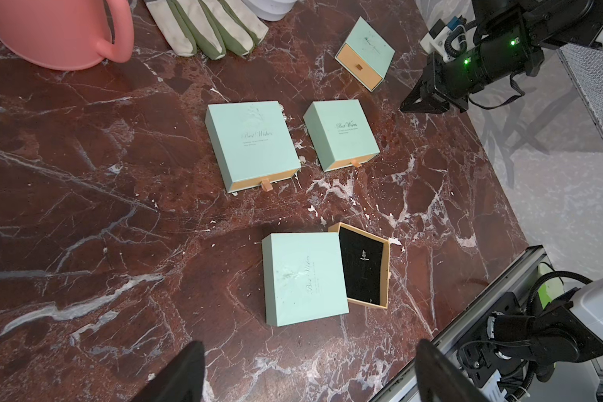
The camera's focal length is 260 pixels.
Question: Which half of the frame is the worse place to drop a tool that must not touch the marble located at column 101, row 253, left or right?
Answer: left

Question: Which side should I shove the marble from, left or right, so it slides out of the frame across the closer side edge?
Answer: right

